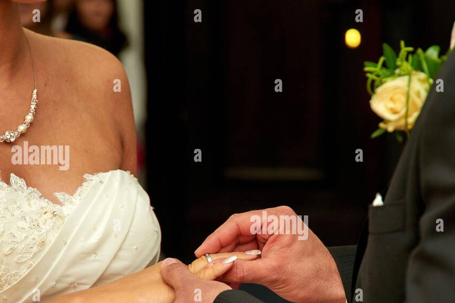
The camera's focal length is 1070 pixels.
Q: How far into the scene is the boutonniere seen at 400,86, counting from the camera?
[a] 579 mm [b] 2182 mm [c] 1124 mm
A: c
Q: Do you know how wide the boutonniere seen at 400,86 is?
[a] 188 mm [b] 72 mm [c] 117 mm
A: b
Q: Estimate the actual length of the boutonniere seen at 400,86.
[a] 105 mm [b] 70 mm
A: a
